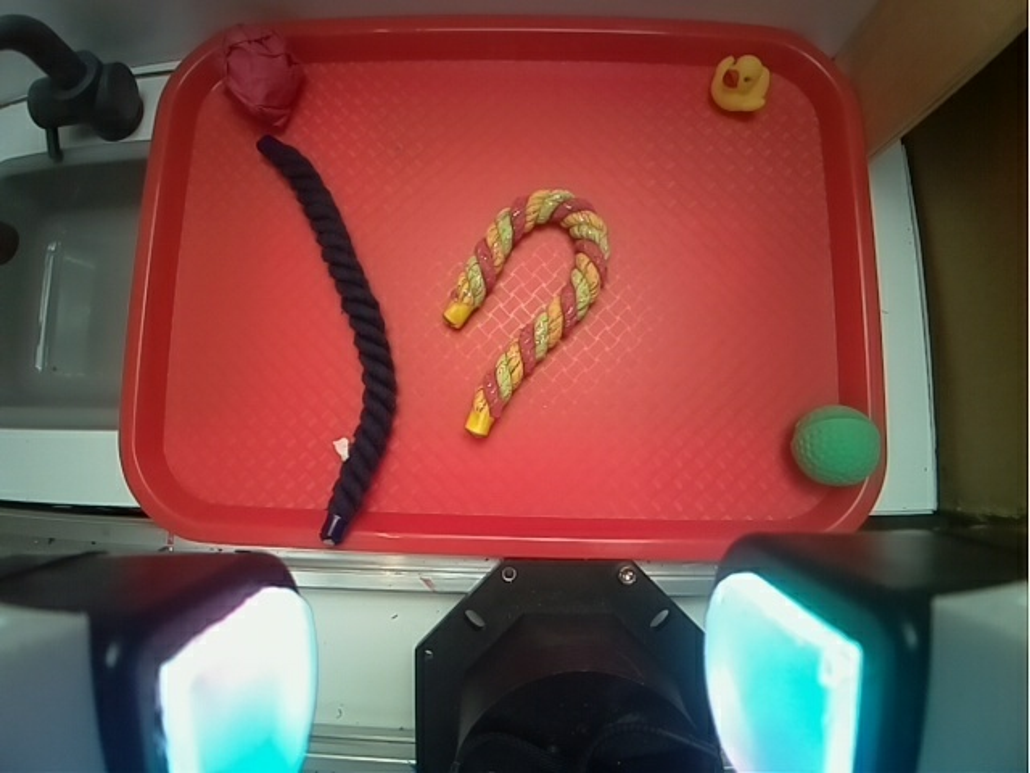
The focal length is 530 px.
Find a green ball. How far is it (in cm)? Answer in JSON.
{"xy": [836, 445], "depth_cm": 26.4}
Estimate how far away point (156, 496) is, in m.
0.277
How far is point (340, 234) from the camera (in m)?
0.292
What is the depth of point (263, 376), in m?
0.294
